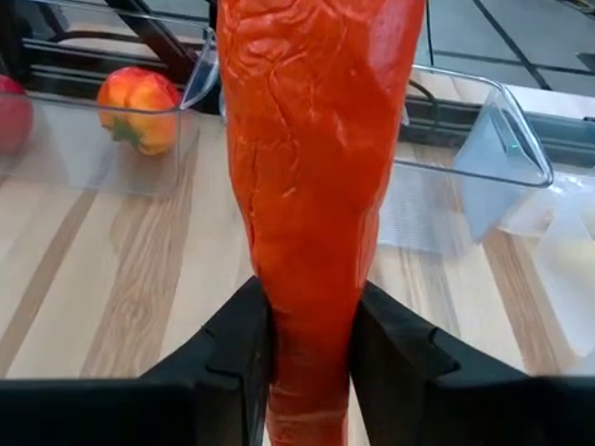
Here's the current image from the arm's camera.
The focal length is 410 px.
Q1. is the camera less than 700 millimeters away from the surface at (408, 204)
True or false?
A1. true

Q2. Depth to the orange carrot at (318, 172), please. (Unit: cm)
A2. Approximately 7.4 centimeters.

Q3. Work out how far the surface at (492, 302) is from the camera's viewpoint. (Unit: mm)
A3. Depth: 349 millimeters.

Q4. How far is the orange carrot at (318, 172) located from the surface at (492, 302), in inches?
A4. The distance is about 12.7 inches.

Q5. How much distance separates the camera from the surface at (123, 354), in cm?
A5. Maybe 26.4 centimeters.

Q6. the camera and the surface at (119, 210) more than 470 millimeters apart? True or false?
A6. false

